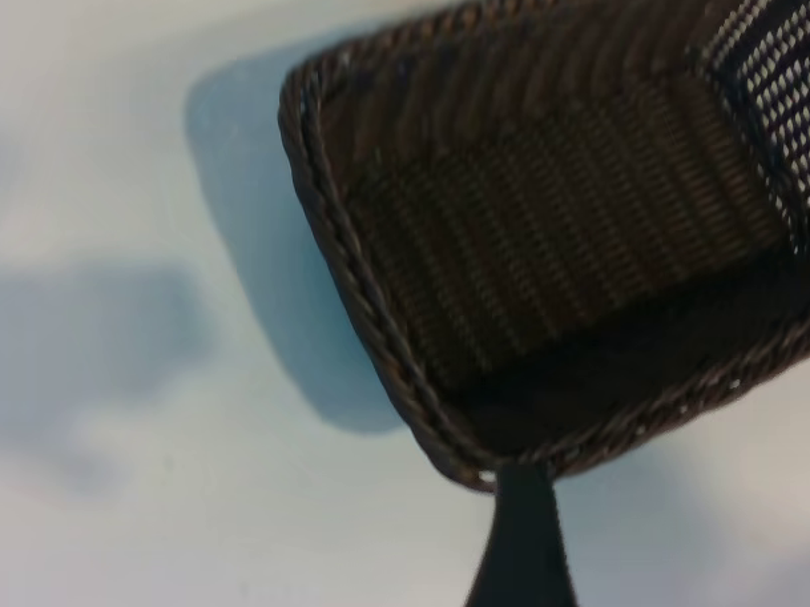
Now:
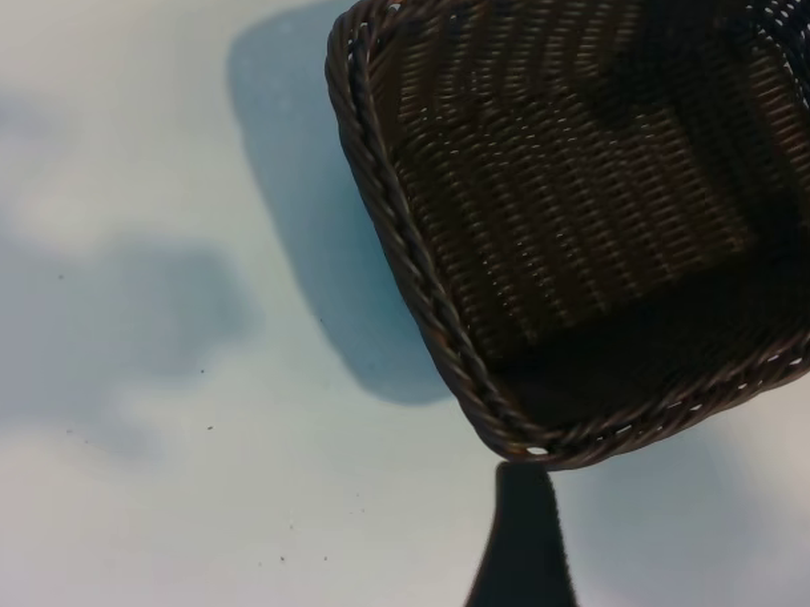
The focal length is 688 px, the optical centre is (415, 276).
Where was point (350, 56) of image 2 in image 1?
[302, 106]
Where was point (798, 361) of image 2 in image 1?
[736, 383]
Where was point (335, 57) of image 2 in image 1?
[288, 108]
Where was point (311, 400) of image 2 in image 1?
[273, 434]
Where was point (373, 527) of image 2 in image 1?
[335, 559]
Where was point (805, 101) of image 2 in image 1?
[743, 137]
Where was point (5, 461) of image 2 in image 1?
out of view
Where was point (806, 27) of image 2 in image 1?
[742, 66]
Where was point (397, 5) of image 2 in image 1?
[346, 59]
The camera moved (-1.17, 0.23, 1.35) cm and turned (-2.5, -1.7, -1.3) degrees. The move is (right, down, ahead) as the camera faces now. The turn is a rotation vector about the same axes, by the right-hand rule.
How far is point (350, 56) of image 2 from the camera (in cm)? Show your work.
In image 1: (302, 106)
Lens distortion: small
Corrected for the turn = (302, 106) rotated by (2.5, 1.7, 1.3) degrees = (326, 72)
Disparity in x = 326 − 350 = -24 px
Pixels from centre = 326 − 415 = -89 px
Depth = (focal length × move right − pixels from centre × move ahead) ÷ disparity = (688 × (-1.17) − (-89) × 1.35) ÷ (-24) = (-804.96 − (-120.15)) ÷ (-24) = -684.81 ÷ (-24) = 28.5 cm
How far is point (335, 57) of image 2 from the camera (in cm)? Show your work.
In image 1: (288, 108)
Lens distortion: small
Corrected for the turn = (288, 108) rotated by (2.5, 1.7, 1.3) degrees = (312, 74)
Disparity in x = 312 − 335 = -23 px
Pixels from centre = 312 − 415 = -103 px
Depth = (focal length × move right − pixels from centre × move ahead) ÷ disparity = (688 × (-1.17) − (-103) × 1.35) ÷ (-23) = (-804.96 − (-139.05)) ÷ (-23) = -665.91 ÷ (-23) = 29.0 cm
